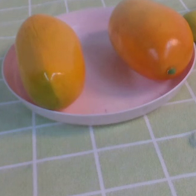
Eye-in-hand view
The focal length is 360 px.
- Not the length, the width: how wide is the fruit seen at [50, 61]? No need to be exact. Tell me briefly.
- I'd estimate 6 centimetres.
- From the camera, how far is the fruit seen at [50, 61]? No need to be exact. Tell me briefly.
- 29 centimetres.
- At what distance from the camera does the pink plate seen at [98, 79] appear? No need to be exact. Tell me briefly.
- About 37 centimetres from the camera.
